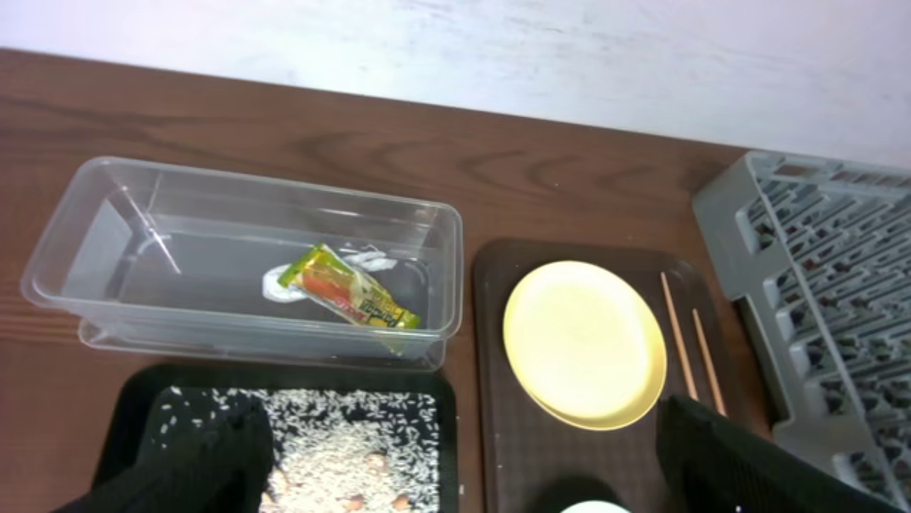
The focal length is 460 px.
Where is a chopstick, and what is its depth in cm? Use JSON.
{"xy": [703, 344], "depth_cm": 53.7}
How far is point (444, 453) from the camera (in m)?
0.42
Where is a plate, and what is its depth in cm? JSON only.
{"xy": [587, 355], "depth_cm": 49.6}
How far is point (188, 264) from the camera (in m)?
0.45
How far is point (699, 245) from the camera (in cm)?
61.7
